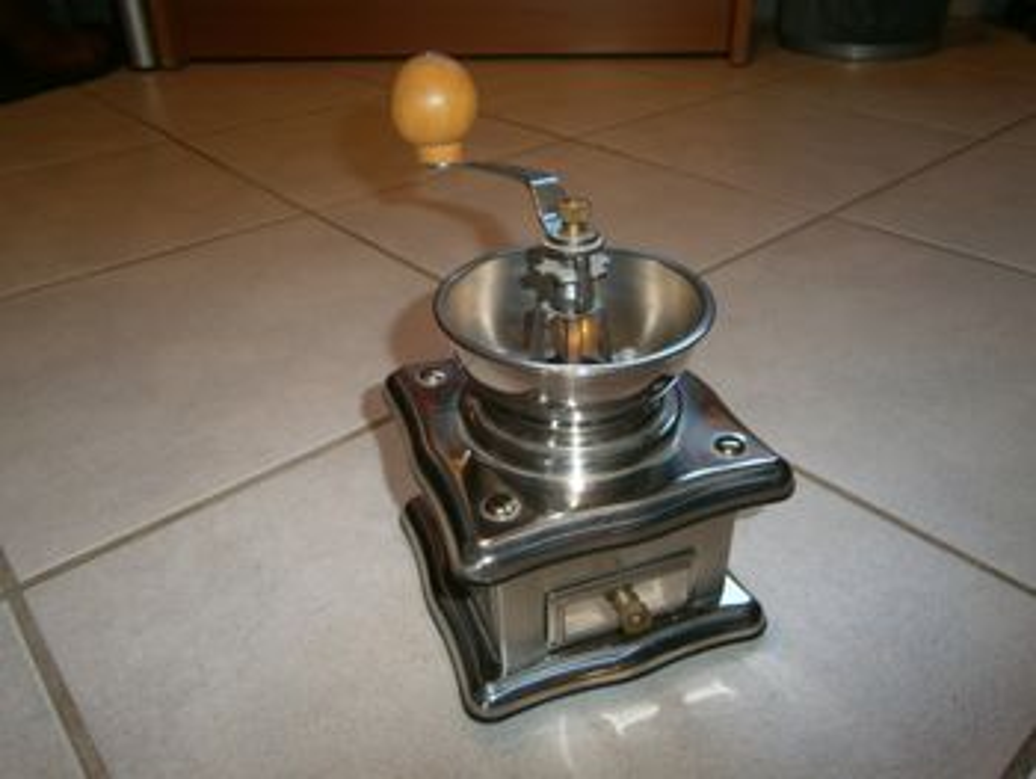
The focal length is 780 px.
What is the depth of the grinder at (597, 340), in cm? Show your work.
Edge pixels: (433, 51), (640, 675)
Actual span ≈ 24.5 cm
Span in pixels = sqrt((640 - 433)^2 + (675 - 51)^2) = 657 px
Depth = focal length * actual span / span in pixels = 780 * 24.5 / 657 = 29.1 cm
